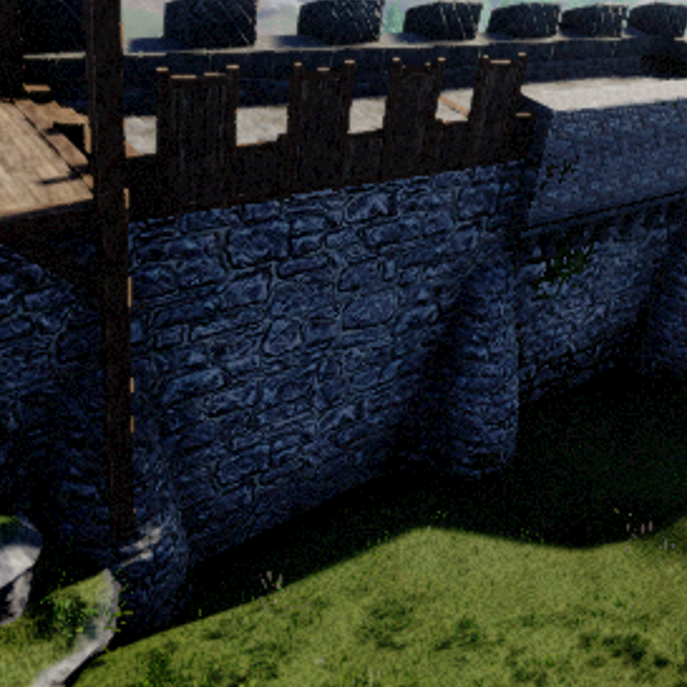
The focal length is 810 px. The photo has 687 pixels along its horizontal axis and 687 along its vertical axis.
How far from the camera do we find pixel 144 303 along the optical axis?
43.1 feet

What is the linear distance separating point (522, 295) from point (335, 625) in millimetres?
8542

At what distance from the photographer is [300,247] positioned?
1427 centimetres

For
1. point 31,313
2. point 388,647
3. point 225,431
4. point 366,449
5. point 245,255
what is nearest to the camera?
point 31,313

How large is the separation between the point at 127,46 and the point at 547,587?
516 inches

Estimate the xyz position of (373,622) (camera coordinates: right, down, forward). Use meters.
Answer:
(0.65, 5.10, 15.32)

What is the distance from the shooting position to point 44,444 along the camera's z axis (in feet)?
44.6

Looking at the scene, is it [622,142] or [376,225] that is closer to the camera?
[376,225]

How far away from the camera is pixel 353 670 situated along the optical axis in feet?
46.5

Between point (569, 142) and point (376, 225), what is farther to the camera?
point (569, 142)

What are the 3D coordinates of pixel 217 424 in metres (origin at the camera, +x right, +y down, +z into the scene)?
(-2.23, 1.43, 15.54)

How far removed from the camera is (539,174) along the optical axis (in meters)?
16.1

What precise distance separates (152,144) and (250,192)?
220 centimetres

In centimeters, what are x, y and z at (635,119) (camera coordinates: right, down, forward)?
(651, -501, 1692)

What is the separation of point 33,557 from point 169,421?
314 centimetres

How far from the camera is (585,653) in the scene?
47.5 ft

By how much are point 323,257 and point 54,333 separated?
15.1ft

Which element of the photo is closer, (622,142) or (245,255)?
(245,255)

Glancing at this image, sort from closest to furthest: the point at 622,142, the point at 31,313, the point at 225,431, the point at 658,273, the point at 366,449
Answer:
the point at 31,313
the point at 225,431
the point at 622,142
the point at 366,449
the point at 658,273

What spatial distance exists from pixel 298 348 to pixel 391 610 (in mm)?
5258

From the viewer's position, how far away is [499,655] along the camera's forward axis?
568 inches

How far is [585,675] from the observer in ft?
45.9

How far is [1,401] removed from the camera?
12730mm
